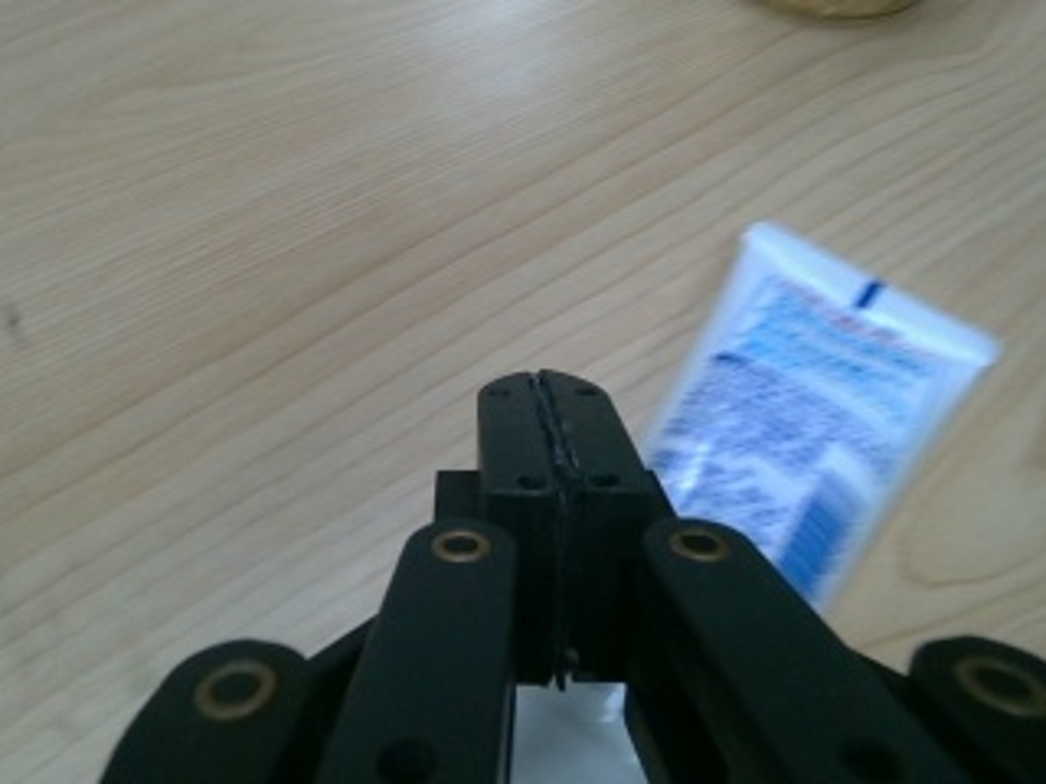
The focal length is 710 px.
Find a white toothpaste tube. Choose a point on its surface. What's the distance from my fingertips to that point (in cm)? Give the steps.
Where the fingertips would meet: at (524, 404), depth ≈ 11.2 cm
White toothpaste tube: at (835, 367), depth ≈ 16.7 cm
Ahead = object depth − fingertip depth = 16.7 − 11.2 = 5.5 cm
Right of the fingertips ≈ 7.8 cm
Down from the fingertips ≈ -0.8 cm
Distance = √(ahead² + right² + down²) = √(5.5² + 7.8² + (-0.8)²) = 9.6 cm
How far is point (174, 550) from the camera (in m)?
0.16
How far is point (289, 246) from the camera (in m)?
0.19
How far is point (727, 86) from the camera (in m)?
0.21
